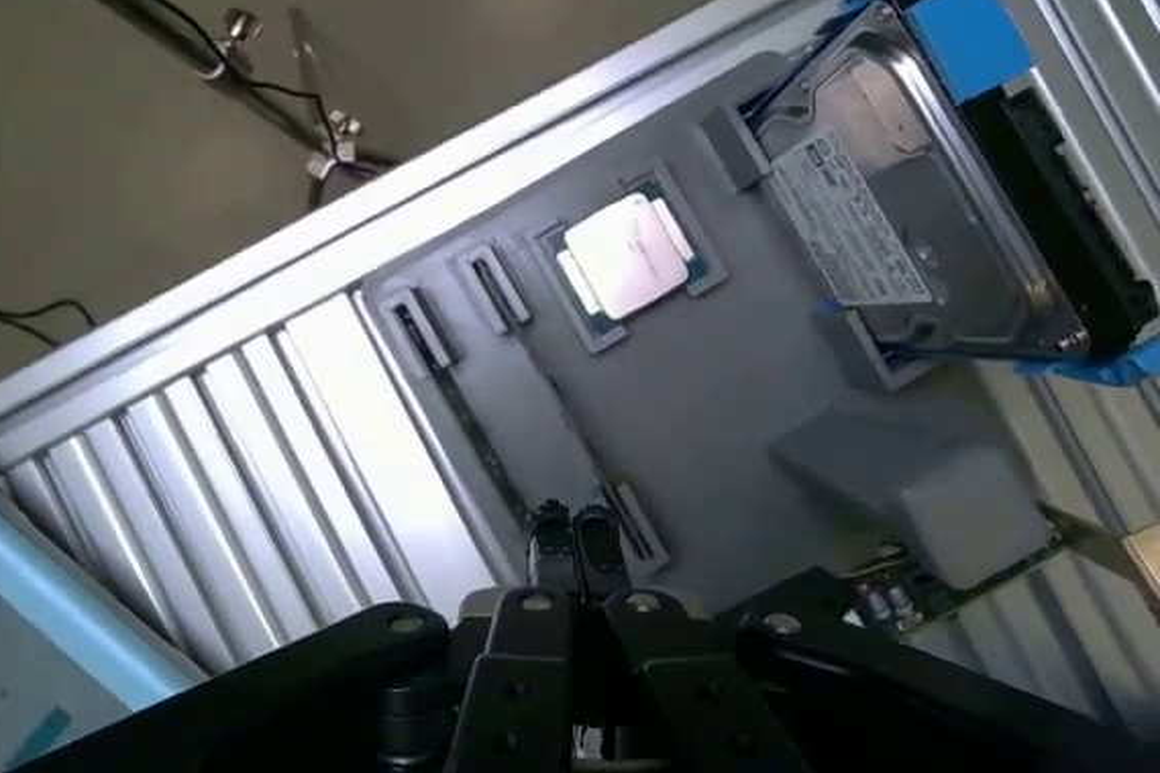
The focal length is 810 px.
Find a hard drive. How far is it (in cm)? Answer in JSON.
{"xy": [944, 221], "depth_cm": 20.5}
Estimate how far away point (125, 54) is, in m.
1.23
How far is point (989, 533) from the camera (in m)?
0.19
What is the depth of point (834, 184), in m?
0.26
